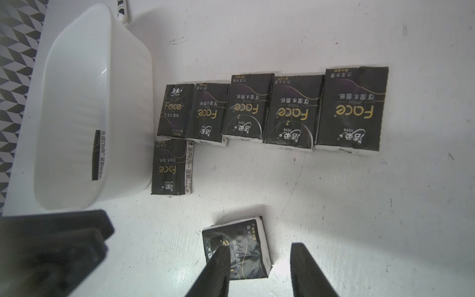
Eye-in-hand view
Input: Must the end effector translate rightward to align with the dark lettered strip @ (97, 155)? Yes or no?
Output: no
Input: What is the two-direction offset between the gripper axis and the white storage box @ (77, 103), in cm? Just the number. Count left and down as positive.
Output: +30, -3
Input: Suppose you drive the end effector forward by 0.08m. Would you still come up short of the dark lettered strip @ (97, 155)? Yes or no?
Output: yes
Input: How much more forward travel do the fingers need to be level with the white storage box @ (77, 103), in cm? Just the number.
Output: 23
